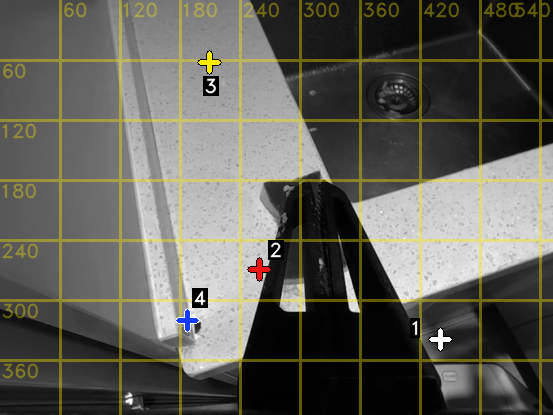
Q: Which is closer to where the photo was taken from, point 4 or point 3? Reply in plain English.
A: The closer one is point 4.
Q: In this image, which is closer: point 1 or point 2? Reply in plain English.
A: Pretty sure it's point 2.
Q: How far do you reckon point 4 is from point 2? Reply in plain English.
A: Looks like 7.2 cm.
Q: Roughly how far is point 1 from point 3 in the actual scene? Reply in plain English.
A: My estimate is 97.3 cm.
